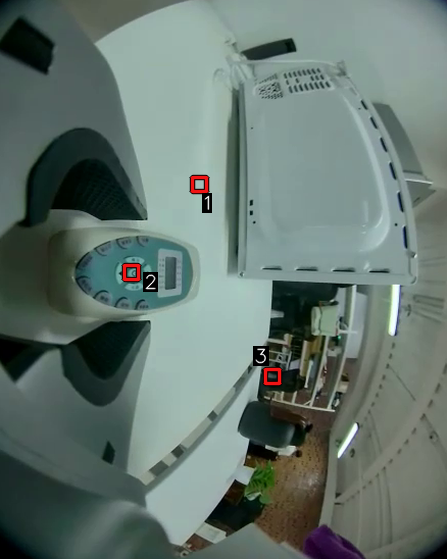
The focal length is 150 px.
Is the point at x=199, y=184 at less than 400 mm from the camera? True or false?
True
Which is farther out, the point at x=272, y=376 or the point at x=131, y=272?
The point at x=272, y=376
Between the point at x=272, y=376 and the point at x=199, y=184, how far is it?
About 2586 mm
